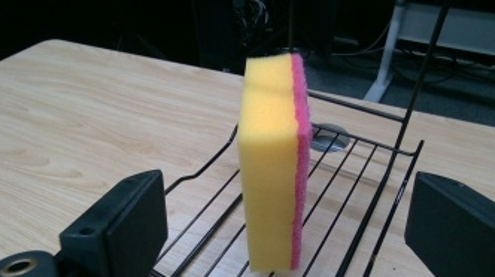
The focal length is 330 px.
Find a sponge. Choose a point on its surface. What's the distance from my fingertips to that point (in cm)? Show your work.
Where the fingertips would meet: at (285, 197), depth ≈ 11.2 cm
Sponge: at (275, 125), depth ≈ 13.2 cm
Ahead = object depth − fingertip depth = 13.2 − 11.2 = 2.0 cm
Right of the fingertips ≈ -0.3 cm
Down from the fingertips ≈ -2.8 cm
Distance = √(ahead² + right² + down²) = √(2.0² + (-0.3)² + (-2.8)²) = 3.5 cm
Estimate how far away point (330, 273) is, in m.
0.238
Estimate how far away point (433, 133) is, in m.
0.346
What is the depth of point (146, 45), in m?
1.459
